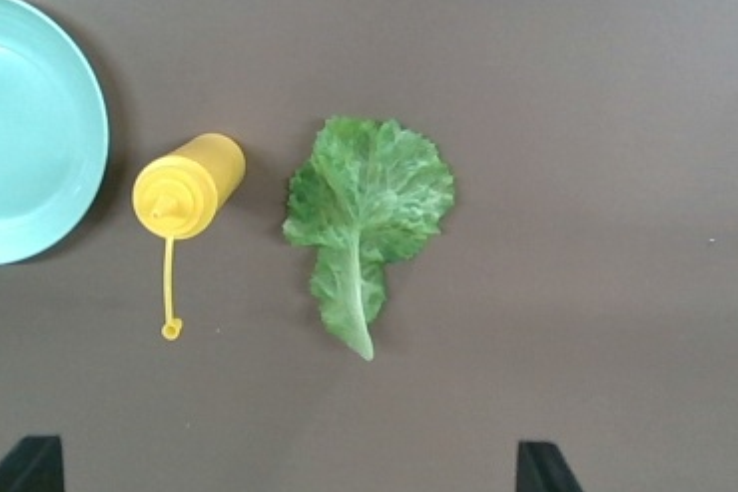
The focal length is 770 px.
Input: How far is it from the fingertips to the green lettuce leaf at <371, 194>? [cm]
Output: 39.5
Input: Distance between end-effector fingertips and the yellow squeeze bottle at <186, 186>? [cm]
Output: 27.8
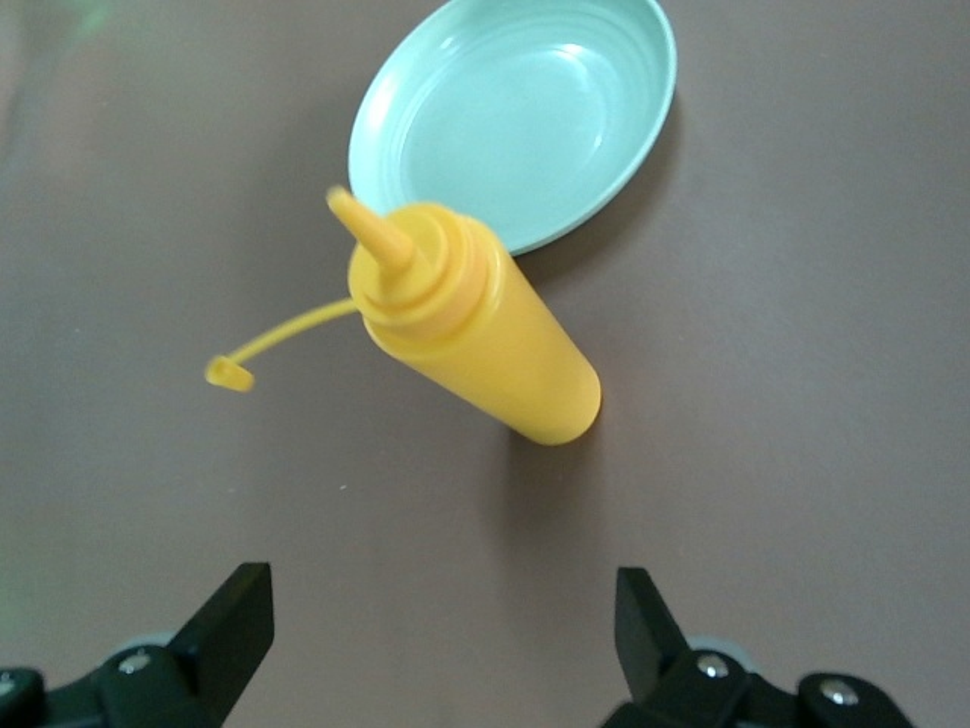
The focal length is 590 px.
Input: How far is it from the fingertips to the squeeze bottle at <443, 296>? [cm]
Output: 7.9
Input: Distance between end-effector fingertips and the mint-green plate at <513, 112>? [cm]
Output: 28.8
